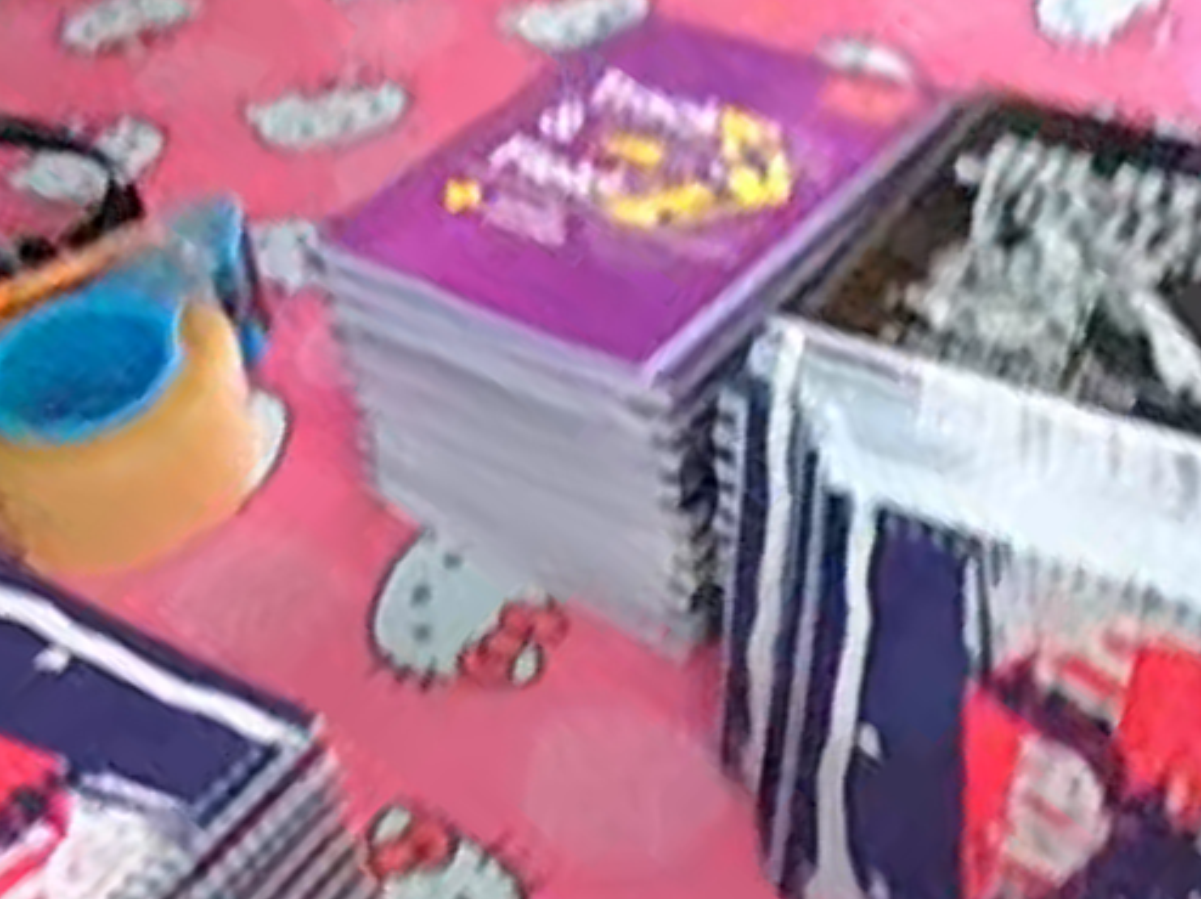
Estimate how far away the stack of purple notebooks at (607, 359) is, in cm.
70.5
